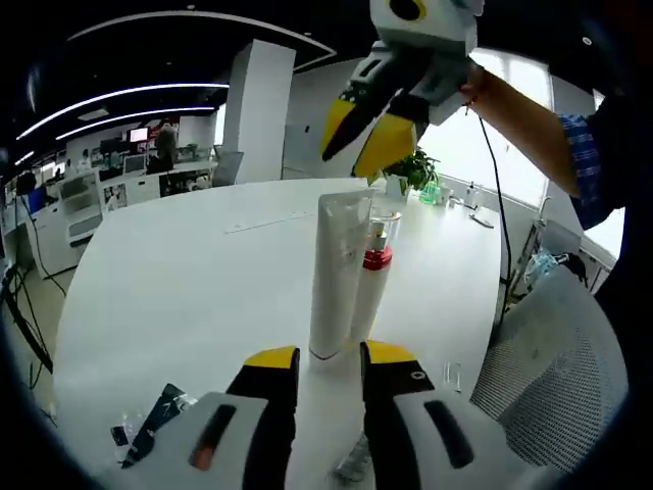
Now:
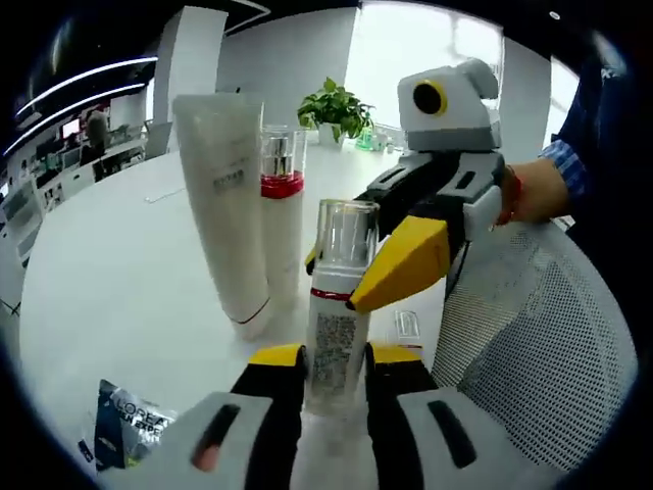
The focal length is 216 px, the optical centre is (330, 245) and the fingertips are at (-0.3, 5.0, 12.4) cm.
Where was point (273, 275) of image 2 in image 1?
[357, 325]
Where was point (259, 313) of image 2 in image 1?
[337, 354]
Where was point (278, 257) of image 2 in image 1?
[365, 313]
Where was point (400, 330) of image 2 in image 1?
[445, 377]
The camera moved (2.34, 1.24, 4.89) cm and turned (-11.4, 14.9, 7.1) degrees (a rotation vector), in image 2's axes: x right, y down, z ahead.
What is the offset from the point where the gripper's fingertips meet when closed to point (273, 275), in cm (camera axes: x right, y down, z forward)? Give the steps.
Same point in image 1: (357, 325)
Lens distortion: too large to triangulate
Estimated depth: about 17.9 cm
Right of the camera = (x - centre x) * depth / focal length = (273 - 330) * 17.9 / 216 = -4.7 cm
Down from the camera = (y - centre y) * depth / focal length = (275 - 245) * 17.9 / 216 = 2.5 cm
From the fingertips = (right, down, depth) - fingertips = (-4.7, 2.5, 17.9) - (-0.3, 5.0, 12.4) = (-4.4, -2.5, 5.5) cm
Between the fingers? no
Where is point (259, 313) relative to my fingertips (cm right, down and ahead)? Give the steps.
Same point in image 1: (337, 354)
Lens distortion: too large to triangulate
Estimated depth: about 17.1 cm
Right of the camera: about -6.0 cm
Down from the camera: about 5.8 cm
From the fingertips = (right, down, depth) - fingertips = (-6.0, 5.8, 17.1) - (-0.3, 5.0, 12.4) = (-5.7, 0.8, 4.7) cm
Between the fingers? no
